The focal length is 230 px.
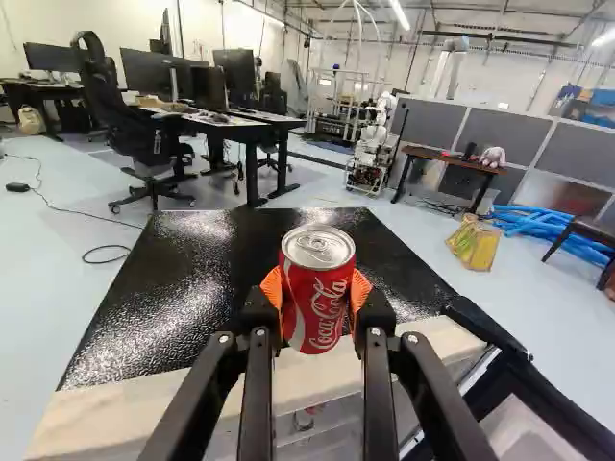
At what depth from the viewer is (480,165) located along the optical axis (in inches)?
97.25

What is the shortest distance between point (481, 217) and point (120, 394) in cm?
344.9

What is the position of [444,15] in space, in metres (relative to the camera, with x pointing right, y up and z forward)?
(3.169, 5.604, 5.497)

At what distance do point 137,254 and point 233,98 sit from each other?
2.38m

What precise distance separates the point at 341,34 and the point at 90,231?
749.2cm

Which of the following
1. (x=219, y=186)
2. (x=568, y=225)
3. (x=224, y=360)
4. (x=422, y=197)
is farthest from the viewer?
(x=422, y=197)

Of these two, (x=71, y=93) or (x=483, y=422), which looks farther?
(x=71, y=93)

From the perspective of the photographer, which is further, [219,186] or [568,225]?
[219,186]

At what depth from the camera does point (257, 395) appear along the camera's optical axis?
9.5 cm

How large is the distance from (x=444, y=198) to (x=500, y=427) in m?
3.30

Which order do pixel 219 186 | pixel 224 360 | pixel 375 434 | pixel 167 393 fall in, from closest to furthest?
pixel 375 434 < pixel 224 360 < pixel 167 393 < pixel 219 186

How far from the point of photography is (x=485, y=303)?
1.56 m

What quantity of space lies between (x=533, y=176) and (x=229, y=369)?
3768mm

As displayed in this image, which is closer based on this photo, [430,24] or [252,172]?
[252,172]

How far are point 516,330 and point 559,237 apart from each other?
51.52 inches

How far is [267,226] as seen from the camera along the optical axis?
18.41 inches

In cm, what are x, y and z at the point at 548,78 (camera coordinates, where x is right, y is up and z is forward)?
(547.2, 386.0, 516.9)

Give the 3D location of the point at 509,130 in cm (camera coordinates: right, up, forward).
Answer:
(223.8, 129.0, 261.1)

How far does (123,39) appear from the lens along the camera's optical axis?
4058 millimetres

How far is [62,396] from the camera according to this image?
190 mm

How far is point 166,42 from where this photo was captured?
10.349 feet

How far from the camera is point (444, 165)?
9.532 feet

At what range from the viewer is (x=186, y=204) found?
218.7 cm
